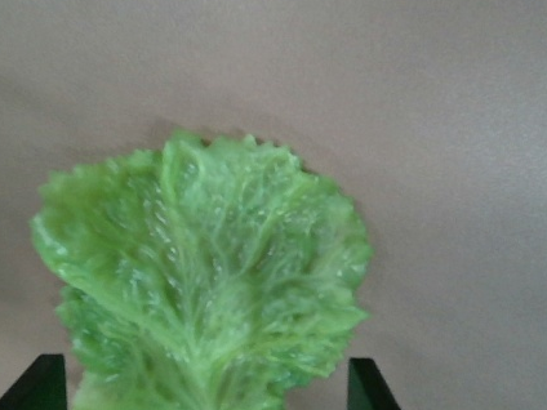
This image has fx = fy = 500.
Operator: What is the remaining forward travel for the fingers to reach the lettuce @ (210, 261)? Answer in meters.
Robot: 0.007m
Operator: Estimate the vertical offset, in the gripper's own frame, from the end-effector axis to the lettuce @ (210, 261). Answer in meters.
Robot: 0.035m up
